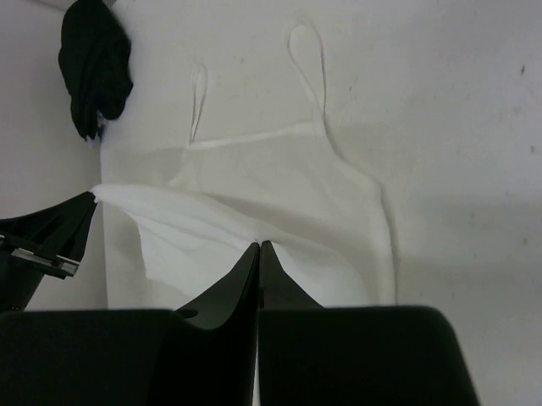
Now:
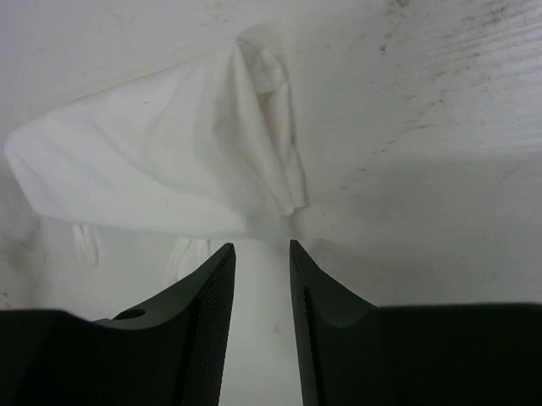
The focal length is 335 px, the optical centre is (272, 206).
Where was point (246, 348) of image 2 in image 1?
out of view
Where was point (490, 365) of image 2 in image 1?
on the gripper
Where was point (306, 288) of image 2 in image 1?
on the gripper
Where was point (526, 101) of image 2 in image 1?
out of view
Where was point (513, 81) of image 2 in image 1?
out of view
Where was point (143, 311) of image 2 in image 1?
on the gripper
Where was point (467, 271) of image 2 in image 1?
out of view
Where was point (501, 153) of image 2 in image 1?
out of view
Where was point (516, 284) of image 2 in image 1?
out of view
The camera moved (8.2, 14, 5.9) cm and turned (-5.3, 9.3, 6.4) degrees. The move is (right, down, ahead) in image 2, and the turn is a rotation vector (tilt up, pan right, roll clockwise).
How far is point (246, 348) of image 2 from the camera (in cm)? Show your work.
Same point in image 1: out of view, so can't triangulate
Depth ~ 21.7 cm
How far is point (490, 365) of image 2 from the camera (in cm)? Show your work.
Same point in image 1: it moves with the camera, so can't triangulate
Depth ~ 3.0 cm
